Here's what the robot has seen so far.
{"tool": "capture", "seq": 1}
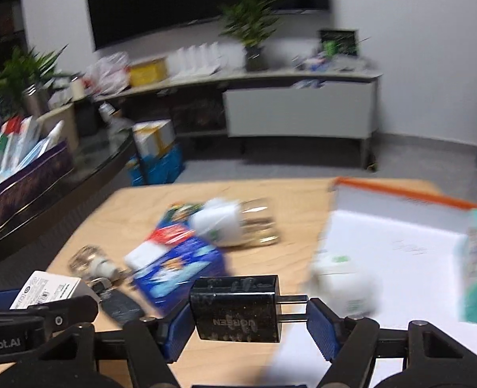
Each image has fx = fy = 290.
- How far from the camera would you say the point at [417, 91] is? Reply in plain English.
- From the lens, the point at [417, 91] is about 50.4 inches away.
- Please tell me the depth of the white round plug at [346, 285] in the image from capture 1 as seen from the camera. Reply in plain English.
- The camera's distance to the white round plug at [346, 285] in the image from capture 1 comes out to 8.1 inches.
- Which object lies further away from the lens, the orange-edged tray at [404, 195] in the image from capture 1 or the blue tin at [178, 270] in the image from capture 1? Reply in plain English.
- Comparing the blue tin at [178, 270] in the image from capture 1 and the orange-edged tray at [404, 195] in the image from capture 1, the more distant object is the orange-edged tray.
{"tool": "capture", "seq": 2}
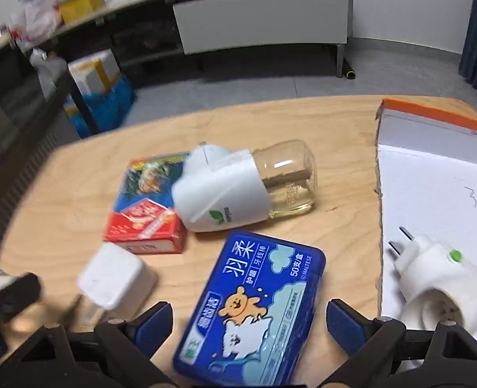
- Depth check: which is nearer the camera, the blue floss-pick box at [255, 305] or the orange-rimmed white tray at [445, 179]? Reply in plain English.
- In the depth comparison of the blue floss-pick box at [255, 305] and the orange-rimmed white tray at [445, 179], the closer one is the blue floss-pick box.
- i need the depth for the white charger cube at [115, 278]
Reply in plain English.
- In camera coordinates, the white charger cube at [115, 278] has a depth of 6.2 inches.
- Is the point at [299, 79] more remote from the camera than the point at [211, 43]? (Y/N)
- Y
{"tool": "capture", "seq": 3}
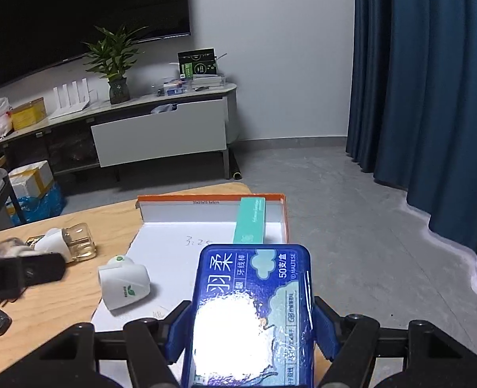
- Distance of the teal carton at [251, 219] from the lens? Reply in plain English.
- The depth at the teal carton at [251, 219] is 12.5 inches.
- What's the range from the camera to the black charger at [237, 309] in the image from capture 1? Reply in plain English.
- The black charger at [237, 309] in the image from capture 1 appears at a camera distance of 4.7 inches.
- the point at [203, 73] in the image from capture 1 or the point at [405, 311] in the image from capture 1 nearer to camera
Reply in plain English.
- Between the point at [203, 73] in the image from capture 1 and the point at [405, 311] in the image from capture 1, the one closer to the camera is the point at [405, 311] in the image from capture 1.
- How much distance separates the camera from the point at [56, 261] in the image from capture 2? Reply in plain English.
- Along the camera's viewing axis, the point at [56, 261] in the image from capture 2 is 8.1 inches out.
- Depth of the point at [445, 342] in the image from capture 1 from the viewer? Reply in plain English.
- Measured from the camera, the point at [445, 342] in the image from capture 1 is 2.5 inches away.
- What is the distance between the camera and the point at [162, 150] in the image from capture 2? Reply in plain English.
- As far as I can tell, the point at [162, 150] in the image from capture 2 is 10.8 inches from the camera.
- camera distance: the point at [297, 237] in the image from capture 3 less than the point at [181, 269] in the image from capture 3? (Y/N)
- N
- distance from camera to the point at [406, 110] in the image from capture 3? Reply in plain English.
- Seen from the camera, the point at [406, 110] in the image from capture 3 lies at a depth of 43.7 inches.
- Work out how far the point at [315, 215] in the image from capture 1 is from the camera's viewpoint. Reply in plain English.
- The point at [315, 215] in the image from capture 1 appears at a camera distance of 14.5 inches.
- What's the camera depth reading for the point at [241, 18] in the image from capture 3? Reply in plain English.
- Along the camera's viewing axis, the point at [241, 18] in the image from capture 3 is 53.2 inches out.
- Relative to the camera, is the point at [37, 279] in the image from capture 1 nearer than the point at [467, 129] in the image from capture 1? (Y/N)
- Y
